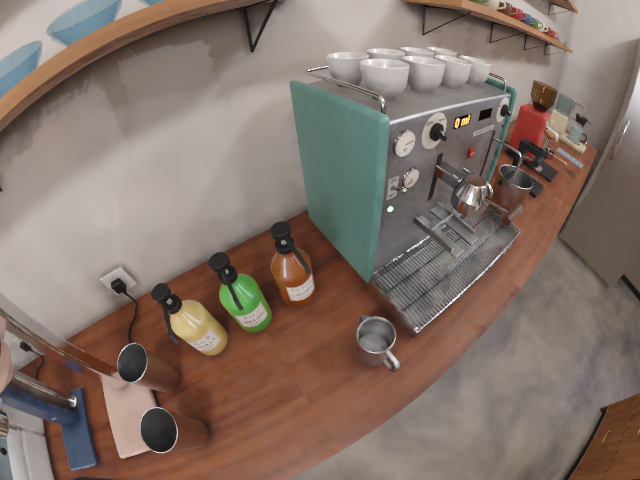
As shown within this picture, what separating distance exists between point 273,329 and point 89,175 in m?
0.557

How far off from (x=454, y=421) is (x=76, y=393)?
5.242 ft

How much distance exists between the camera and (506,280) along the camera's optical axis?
0.606m

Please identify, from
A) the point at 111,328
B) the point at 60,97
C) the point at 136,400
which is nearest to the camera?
the point at 60,97

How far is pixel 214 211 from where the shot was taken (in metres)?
0.664

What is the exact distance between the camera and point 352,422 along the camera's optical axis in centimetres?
43.8

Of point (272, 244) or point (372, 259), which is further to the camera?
point (272, 244)

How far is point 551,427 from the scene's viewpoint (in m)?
0.814

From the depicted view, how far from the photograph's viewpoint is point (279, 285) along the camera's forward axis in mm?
561

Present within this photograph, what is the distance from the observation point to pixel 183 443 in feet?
1.051

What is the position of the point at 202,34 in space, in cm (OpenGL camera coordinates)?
(-23.0, 40.3, -36.9)

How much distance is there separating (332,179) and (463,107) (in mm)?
304

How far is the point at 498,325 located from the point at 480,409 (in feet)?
1.779

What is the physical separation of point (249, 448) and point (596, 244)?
8.509ft

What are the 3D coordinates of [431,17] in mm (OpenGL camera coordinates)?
(356, 710, -573)

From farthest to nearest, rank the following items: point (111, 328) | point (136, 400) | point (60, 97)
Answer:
1. point (111, 328)
2. point (136, 400)
3. point (60, 97)

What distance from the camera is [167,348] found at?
562 millimetres

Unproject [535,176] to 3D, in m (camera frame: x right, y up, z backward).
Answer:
(0.996, 0.293, -0.905)

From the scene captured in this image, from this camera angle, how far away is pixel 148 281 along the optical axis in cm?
66.7

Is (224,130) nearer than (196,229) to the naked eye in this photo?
Yes

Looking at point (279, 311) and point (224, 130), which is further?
point (279, 311)

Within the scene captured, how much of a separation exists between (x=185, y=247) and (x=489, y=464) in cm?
170.7

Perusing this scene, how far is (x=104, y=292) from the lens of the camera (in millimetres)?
587
